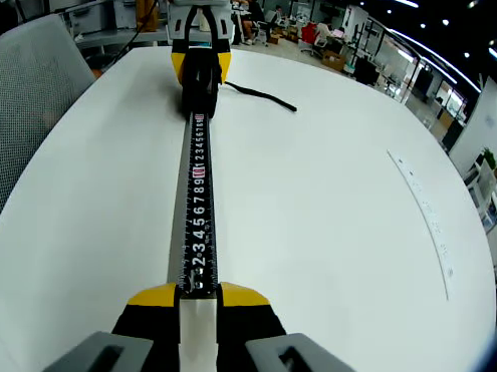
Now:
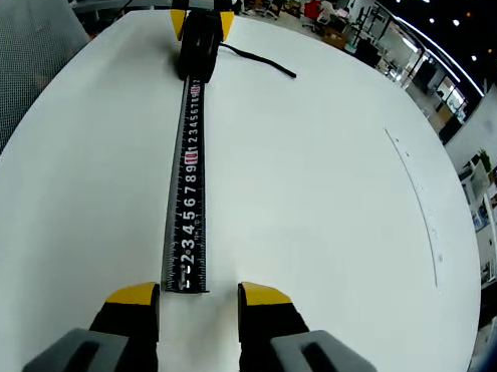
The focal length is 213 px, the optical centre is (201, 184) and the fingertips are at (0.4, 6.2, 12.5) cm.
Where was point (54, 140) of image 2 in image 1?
[64, 181]
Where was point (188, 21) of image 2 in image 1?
[187, 61]
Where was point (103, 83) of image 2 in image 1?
[110, 123]
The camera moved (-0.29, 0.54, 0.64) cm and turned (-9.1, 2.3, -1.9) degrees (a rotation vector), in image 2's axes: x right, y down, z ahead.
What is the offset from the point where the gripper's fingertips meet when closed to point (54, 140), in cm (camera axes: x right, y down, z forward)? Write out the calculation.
Match in image 1: (64, 181)
Lens distortion: too large to triangulate
Estimated depth ≈ 17.1 cm
Right of the camera ≈ -14.4 cm
Down from the camera ≈ -4.3 cm
Offset = (right, down, depth) - fingertips = (-14.4, -4.3, 17.1) - (0.4, 6.2, 12.5) = (-14.8, -10.5, 4.6) cm
Would the fingertips close on that exact spot? no
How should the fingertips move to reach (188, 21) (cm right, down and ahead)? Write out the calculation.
Match in image 1: (187, 61)
Lens distortion: too large to triangulate
Estimated depth ≈ 19.6 cm
Right of the camera ≈ -1.5 cm
Down from the camera ≈ -19.2 cm
Offset = (right, down, depth) - fingertips = (-1.5, -19.2, 19.6) - (0.4, 6.2, 12.5) = (-1.9, -25.4, 7.1) cm
Would the fingertips close on that exact spot? no
